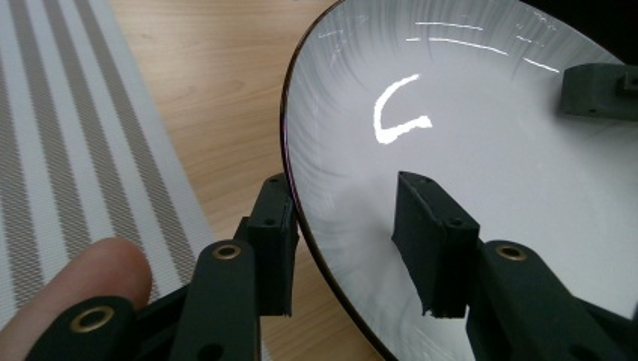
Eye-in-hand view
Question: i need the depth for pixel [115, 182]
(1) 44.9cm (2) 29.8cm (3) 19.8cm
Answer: (3)

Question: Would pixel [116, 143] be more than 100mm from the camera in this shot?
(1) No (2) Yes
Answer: (2)

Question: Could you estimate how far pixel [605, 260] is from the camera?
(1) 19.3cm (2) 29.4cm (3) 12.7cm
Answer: (3)

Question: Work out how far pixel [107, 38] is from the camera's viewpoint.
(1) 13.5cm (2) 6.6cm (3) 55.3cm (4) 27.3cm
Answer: (4)

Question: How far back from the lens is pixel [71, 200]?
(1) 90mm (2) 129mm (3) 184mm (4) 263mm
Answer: (3)

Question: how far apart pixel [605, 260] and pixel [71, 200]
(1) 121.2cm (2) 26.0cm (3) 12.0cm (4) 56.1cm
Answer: (2)

